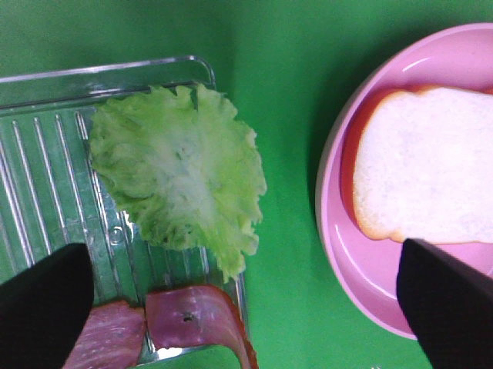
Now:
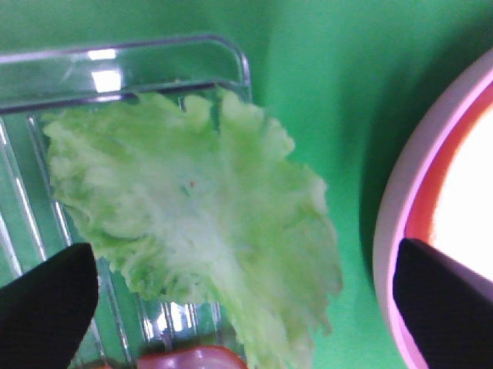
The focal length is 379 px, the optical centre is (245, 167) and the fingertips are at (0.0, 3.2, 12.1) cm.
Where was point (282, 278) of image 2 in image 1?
[236, 197]
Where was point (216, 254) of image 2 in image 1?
[200, 200]
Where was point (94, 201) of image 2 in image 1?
[118, 169]
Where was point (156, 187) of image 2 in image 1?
[160, 155]
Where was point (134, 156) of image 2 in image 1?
[146, 131]
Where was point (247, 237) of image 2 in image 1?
[217, 178]
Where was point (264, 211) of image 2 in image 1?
[225, 156]
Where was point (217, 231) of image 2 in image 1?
[200, 181]
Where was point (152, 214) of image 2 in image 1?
[158, 177]
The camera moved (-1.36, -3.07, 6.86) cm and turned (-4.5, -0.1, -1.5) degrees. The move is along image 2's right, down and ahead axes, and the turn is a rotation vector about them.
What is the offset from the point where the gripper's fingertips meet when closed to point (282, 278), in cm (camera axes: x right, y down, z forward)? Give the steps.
In image 1: (236, 197)
Lens distortion: small
Corrected for the turn = (236, 197) rotated by (4.5, 0.1, 1.5) degrees = (236, 167)
Disparity in y = 167 - 278 = -111 px
Pixels from centre = 167 - 167 = 0 px
Depth = (focal length × move down - pixels from centre × move ahead) / disparity = (379 × (-3.07) - 0 × 6.86) / (-111) = (-1163.53 - 0) / (-111) = -1163.53 / (-111) = 10.5 cm
Right of the camera = (x - centre x) × depth / focal length = (282 - 245) × 10.5 / 379 = 1.0 cm
Down from the camera = (y - centre y) × depth / focal length = (278 - 167) × 10.5 / 379 = 3.1 cm
Offset = (right, down, depth) - fingertips = (1.0, 3.1, 10.5) - (0.0, 3.2, 12.1) = (1.0, -0.1, -1.6) cm
Would closing now pinch that exact spot? yes
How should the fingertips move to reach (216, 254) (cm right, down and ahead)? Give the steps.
In image 1: (200, 200)
Lens distortion: small
Corrected for the turn = (200, 200) rotated by (4.5, 0.1, 1.5) degrees = (200, 169)
Disparity in y = 169 - 254 = -85 px
Pixels from centre = 169 - 167 = 2 px
Depth = (focal length × move down - pixels from centre × move ahead) / disparity = (379 × (-3.07) - 2 × 6.86) / (-85) = (-1163.53 - 13.72) / (-85) = -1177.25 / (-85) = 13.8 cm
Right of the camera = (x - centre x) × depth / focal length = (216 - 245) × 13.8 / 379 = -1.1 cm
Down from the camera = (y - centre y) × depth / focal length = (254 - 167) × 13.8 / 379 = 3.2 cm
Offset = (right, down, depth) - fingertips = (-1.1, 3.2, 13.8) - (0.0, 3.2, 12.1) = (-1.1, 0.0, 1.7) cm
Would closing now pinch that exact spot? no
